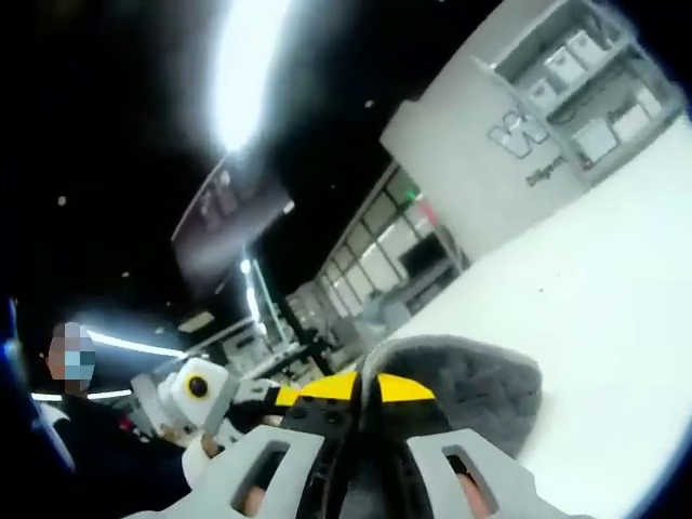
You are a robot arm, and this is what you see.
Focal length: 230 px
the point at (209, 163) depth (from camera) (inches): 64.4
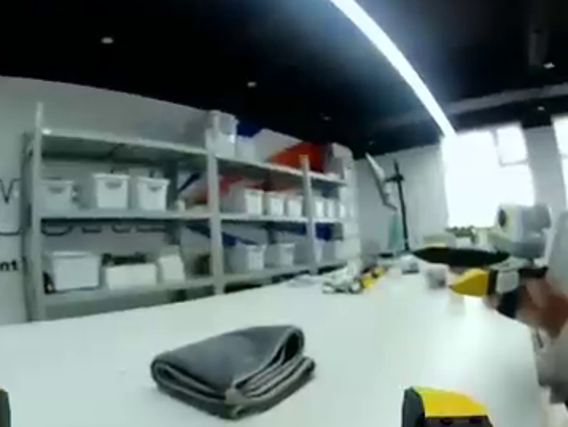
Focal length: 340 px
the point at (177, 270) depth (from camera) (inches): 110.1
